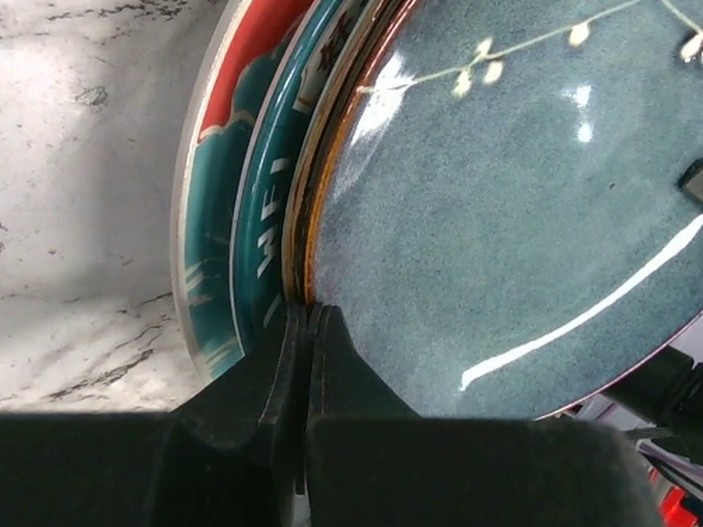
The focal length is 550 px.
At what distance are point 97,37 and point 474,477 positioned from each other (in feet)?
0.412

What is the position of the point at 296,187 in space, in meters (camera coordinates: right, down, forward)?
(-0.013, -0.018, 0.126)

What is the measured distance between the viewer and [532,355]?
223 mm

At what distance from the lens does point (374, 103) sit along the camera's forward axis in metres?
0.128

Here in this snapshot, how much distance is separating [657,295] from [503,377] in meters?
0.078

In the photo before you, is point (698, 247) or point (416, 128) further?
point (698, 247)

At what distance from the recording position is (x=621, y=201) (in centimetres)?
20.5

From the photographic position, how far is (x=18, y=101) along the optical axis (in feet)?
0.377

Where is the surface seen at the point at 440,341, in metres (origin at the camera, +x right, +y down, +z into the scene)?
(0.031, 0.027, 0.193)

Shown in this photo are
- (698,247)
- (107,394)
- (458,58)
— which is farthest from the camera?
(698,247)

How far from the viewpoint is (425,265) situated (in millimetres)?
172

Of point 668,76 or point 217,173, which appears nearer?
point 217,173

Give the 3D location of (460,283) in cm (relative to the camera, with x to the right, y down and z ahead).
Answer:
(3.6, 0.7, 18.6)

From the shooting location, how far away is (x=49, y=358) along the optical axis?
14.7 centimetres

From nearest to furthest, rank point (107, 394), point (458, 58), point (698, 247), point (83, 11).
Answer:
1. point (83, 11)
2. point (458, 58)
3. point (107, 394)
4. point (698, 247)

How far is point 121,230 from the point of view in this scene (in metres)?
0.144

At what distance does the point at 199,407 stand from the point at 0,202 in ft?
0.261

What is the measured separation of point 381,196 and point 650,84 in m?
0.102

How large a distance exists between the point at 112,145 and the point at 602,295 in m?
0.192

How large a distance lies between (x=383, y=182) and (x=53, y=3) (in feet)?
0.280

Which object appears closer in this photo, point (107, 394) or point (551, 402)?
point (107, 394)

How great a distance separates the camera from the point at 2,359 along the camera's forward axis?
5.45 inches

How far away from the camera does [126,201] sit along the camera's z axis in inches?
5.58
